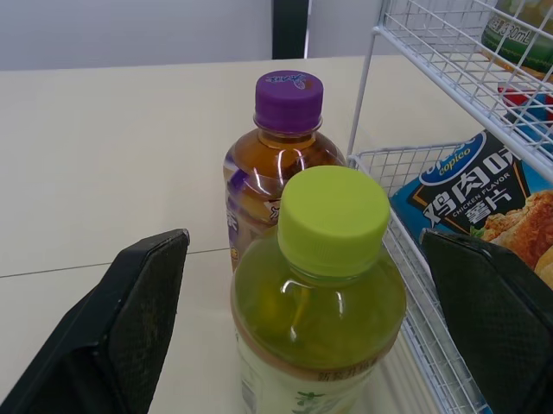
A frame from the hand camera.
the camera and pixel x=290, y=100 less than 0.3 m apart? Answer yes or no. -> yes
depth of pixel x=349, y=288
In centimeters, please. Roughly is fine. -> 10 cm
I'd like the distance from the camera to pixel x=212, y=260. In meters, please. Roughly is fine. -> 0.26 m
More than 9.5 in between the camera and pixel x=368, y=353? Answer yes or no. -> no
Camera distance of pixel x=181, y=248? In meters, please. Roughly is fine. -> 0.10 m
